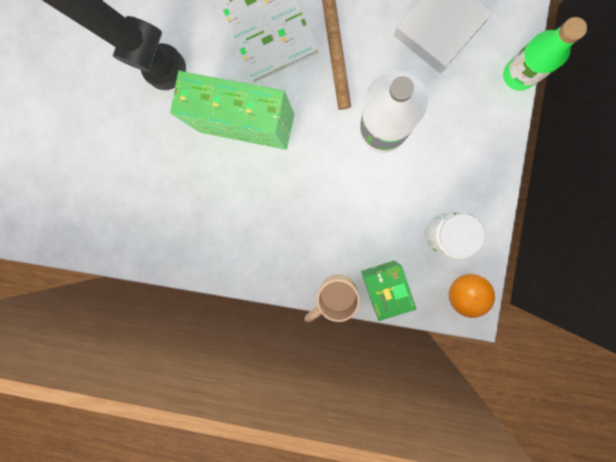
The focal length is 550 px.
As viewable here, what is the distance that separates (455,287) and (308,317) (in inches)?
10.15

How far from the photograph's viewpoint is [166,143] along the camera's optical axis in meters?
1.052

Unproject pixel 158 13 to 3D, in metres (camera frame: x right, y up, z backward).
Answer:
(-0.289, 0.419, -1.050)

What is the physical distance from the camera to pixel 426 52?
3.214ft

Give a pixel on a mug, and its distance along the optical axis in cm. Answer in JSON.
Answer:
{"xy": [335, 299], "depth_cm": 103.3}

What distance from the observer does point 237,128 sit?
0.878 meters

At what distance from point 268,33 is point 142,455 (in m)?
1.616

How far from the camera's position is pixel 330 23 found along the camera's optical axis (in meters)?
1.007

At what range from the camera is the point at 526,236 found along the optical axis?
1840 mm

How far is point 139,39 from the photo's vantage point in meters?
0.865

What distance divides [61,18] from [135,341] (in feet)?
2.142

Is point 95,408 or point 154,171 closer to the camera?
point 95,408

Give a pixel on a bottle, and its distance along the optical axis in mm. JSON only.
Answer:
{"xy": [543, 55], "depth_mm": 855}

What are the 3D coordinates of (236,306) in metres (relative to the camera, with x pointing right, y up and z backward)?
(-0.216, -0.226, -1.645)

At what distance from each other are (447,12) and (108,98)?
2.115ft

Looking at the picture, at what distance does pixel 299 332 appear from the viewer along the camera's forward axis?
142.2 cm

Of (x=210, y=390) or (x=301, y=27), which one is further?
(x=301, y=27)

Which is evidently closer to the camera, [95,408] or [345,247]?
[95,408]

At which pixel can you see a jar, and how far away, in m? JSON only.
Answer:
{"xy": [456, 235], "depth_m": 0.875}

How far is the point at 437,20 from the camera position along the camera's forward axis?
0.973 metres
